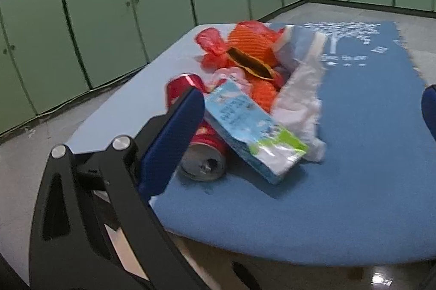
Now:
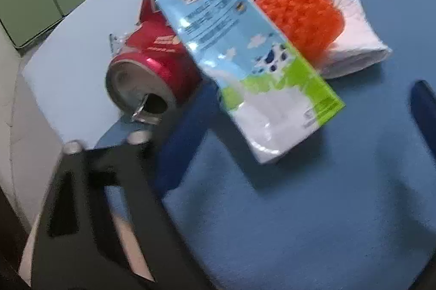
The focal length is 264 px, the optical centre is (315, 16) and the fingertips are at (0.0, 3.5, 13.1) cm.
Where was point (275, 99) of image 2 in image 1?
[275, 148]
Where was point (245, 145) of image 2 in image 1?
[261, 176]
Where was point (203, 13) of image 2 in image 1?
[229, 110]
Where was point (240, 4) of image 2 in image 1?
[249, 105]
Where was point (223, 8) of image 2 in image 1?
[239, 107]
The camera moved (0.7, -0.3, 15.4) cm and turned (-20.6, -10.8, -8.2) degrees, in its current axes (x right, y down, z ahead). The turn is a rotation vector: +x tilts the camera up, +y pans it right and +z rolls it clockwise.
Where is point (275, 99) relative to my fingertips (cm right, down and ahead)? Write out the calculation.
In image 1: (275, 148)
Lens distortion: too large to triangulate
Depth by eye ≈ 12.1 cm
Right of the camera ≈ -1.9 cm
Down from the camera ≈ 4.0 cm
From the fingertips = (right, down, depth) − fingertips = (-1.9, 4.0, 12.1) − (0.0, 3.5, 13.1) = (-1.9, 0.5, -1.0) cm
Between the fingers? yes
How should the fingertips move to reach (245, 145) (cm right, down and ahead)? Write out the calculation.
In image 1: (261, 176)
Lens distortion: too large to triangulate
Depth by eye ≈ 14.1 cm
Right of the camera ≈ -4.2 cm
Down from the camera ≈ 7.7 cm
From the fingertips = (right, down, depth) − fingertips = (-4.2, 7.7, 14.1) − (0.0, 3.5, 13.1) = (-4.2, 4.2, 1.0) cm
Between the fingers? no
